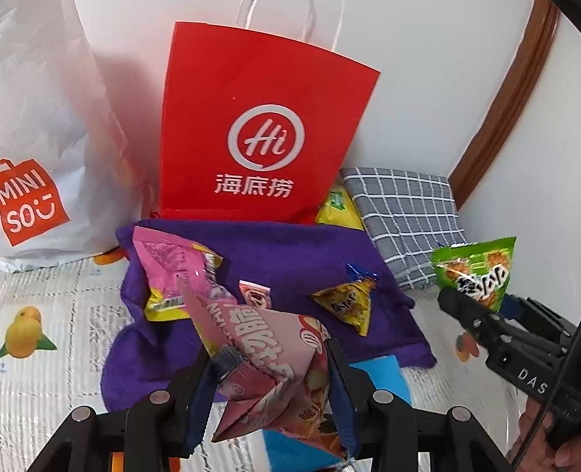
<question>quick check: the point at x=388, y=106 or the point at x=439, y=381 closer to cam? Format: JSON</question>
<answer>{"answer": "point at x=439, y=381"}</answer>
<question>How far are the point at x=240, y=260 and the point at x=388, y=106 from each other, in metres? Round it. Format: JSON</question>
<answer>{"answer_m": 0.38}</answer>
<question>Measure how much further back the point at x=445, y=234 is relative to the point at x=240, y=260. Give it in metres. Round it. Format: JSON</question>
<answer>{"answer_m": 0.20}</answer>
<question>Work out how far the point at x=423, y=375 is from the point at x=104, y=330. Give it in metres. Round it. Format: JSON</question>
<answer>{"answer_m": 0.40}</answer>
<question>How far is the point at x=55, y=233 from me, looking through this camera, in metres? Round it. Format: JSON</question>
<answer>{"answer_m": 0.21}</answer>
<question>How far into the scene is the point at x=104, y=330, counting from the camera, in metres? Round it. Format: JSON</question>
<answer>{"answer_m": 0.22}</answer>
